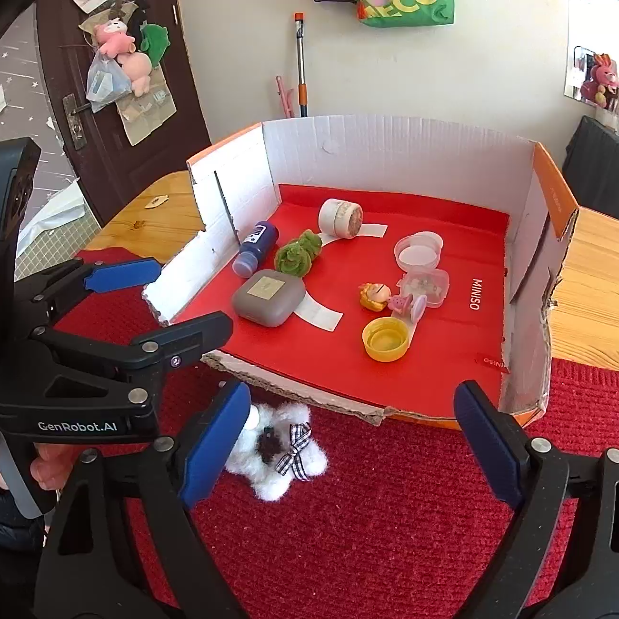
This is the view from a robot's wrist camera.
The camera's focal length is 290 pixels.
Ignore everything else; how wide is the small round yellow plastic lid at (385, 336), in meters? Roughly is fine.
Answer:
Approximately 0.03 meters.
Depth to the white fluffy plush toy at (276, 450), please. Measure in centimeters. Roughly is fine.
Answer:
Close to 15 centimeters.
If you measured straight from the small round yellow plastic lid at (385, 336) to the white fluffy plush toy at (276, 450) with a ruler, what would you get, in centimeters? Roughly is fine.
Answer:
About 10 centimeters, straight-line.
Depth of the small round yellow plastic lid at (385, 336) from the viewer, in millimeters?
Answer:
I'd say 198 millimeters.
